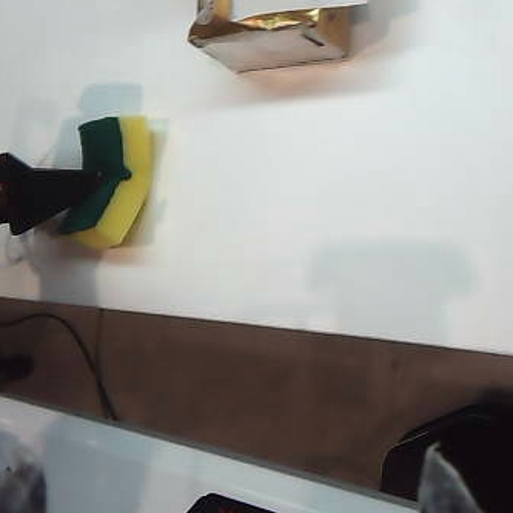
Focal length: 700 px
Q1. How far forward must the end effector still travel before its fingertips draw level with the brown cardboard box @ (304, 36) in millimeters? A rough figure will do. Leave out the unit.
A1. 352

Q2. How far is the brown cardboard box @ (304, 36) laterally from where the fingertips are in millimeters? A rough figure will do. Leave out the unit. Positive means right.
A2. +3

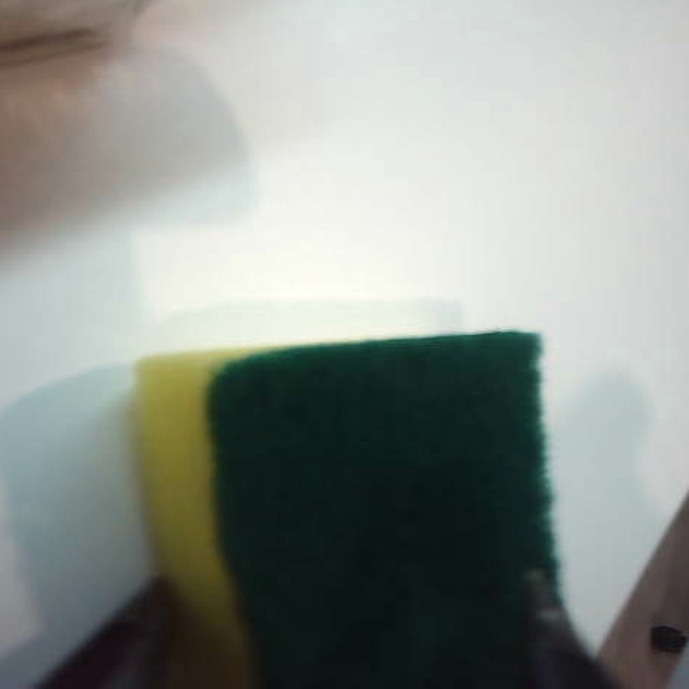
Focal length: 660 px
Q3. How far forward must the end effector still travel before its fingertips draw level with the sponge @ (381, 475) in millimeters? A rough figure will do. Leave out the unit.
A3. 15

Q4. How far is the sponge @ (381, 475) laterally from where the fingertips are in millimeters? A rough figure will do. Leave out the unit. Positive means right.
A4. +5

